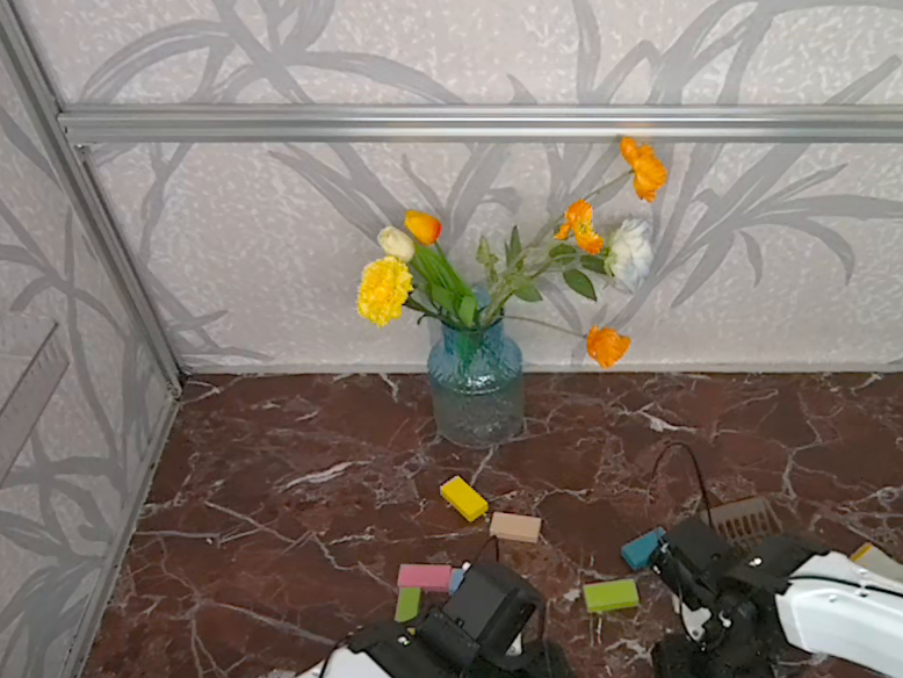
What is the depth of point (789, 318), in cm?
121.8
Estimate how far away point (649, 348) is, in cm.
125.2
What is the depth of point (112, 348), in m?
1.123
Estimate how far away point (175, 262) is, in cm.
112.7
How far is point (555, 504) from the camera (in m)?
1.099
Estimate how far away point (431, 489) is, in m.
1.103
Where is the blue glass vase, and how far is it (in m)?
(476, 376), 1.059 m
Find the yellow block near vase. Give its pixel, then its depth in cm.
(459, 492), 109.2 cm
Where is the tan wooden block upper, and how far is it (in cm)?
(508, 527), 105.9 cm
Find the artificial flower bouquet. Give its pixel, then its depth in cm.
(404, 278), 92.4 cm
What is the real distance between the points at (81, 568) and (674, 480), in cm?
75.1
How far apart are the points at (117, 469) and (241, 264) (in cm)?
32.0
